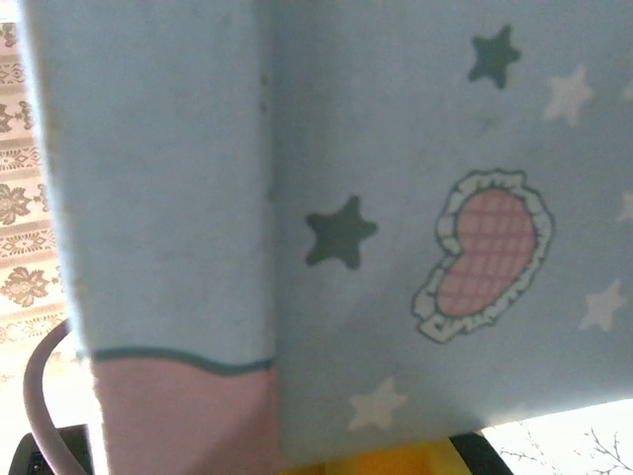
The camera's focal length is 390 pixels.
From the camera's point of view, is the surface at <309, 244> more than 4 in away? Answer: No
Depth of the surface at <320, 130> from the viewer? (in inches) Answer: 1.6 in
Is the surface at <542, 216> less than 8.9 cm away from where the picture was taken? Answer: Yes
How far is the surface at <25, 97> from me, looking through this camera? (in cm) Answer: 64.7 cm
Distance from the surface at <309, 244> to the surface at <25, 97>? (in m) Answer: 0.816 m
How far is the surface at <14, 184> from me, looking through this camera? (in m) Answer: 0.642 m
